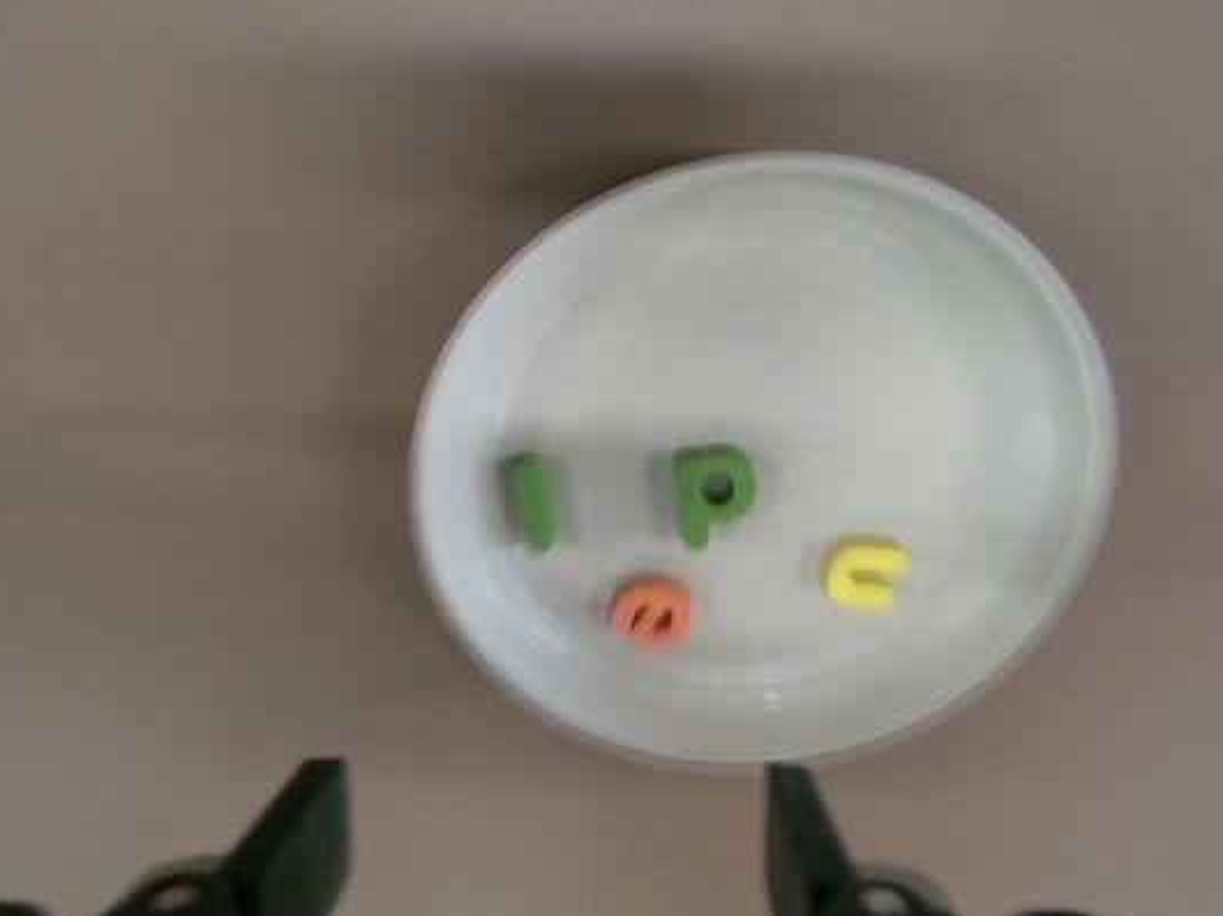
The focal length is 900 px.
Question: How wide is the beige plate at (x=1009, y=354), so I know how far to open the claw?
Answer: about 20.3 centimeters

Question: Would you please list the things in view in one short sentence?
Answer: A white plate holding two green, one orange and one yellow letter-like pieces sits on a brownish surface, with dark gripper fingers at the bottom edge.

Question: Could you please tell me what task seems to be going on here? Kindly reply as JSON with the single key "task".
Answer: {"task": "picking up or placing small letter-shaped pieces on a plate"}

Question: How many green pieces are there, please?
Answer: Two green pieces.

